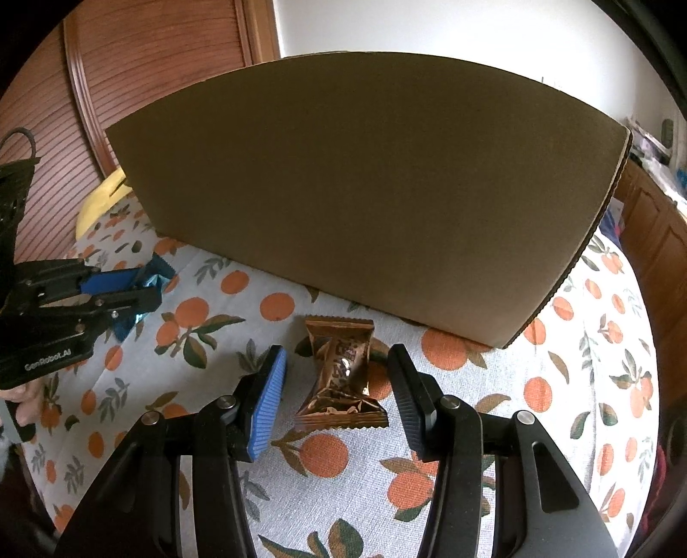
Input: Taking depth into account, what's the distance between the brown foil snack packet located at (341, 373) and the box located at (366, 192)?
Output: 0.072 metres
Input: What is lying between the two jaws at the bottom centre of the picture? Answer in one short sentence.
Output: It is a small, shiny brown wrapped packet that looks like a sweet or snack.
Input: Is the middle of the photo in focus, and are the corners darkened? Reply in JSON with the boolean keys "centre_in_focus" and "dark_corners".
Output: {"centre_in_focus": true, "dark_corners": true}
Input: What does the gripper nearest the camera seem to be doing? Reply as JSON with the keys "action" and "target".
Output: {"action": "reaching to pick up", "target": "small brown wrapped packet"}
